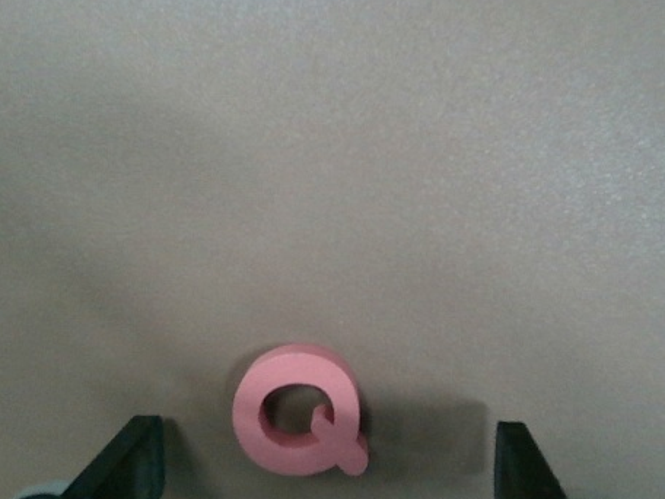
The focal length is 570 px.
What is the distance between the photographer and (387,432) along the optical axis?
15.3 centimetres

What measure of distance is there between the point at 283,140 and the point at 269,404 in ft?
0.23

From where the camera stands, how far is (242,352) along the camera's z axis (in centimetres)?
15.0

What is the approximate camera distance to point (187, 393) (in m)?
0.15

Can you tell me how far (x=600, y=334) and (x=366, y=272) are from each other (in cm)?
6.6

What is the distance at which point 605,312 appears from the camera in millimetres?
148

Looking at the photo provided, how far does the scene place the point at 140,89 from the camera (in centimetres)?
14.0

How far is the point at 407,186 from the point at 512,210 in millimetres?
28

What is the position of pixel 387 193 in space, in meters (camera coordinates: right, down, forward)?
(0.014, -0.014, 0.144)

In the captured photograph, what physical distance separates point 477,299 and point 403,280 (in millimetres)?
21

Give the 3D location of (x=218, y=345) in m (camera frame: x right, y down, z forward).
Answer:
(-0.030, 0.025, 0.150)

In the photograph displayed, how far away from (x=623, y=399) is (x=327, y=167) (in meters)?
0.10

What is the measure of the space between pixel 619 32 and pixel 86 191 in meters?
0.14

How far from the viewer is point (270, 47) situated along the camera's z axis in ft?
0.45

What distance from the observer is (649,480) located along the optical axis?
6.12 inches

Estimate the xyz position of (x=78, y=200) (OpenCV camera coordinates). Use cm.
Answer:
(-6.3, -1.2, 14.4)

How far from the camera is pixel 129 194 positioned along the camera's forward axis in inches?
5.67

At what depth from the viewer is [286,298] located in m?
0.15
